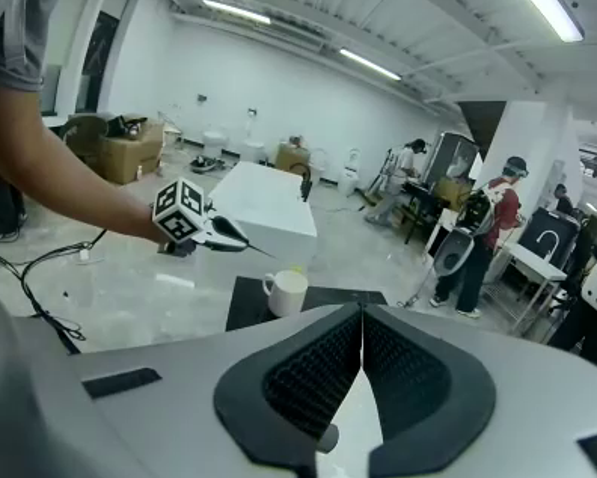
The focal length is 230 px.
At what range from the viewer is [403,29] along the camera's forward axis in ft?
6.207

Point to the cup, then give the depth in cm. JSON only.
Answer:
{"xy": [282, 293], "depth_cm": 54.2}

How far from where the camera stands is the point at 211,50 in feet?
11.628

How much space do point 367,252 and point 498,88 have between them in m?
2.957

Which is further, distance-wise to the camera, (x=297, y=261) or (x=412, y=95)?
(x=412, y=95)

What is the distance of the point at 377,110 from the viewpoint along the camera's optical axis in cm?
402.8

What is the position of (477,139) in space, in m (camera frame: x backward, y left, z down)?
(-3.072, -3.262, -1.788)

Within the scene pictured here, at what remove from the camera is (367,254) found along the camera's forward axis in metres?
2.651

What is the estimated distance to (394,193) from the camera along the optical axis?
3.177 meters

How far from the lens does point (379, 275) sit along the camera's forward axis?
230.4cm

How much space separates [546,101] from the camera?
1244 millimetres

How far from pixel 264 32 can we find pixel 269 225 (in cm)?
393.4

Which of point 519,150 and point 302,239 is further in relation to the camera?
point 519,150

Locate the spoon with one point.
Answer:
(260, 251)

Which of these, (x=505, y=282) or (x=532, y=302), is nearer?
(x=532, y=302)

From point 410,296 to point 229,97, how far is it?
4.565 meters

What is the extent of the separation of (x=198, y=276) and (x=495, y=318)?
271.3cm

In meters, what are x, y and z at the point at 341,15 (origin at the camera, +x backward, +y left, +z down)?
(-2.172, -0.381, -3.001)

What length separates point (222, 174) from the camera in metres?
3.559
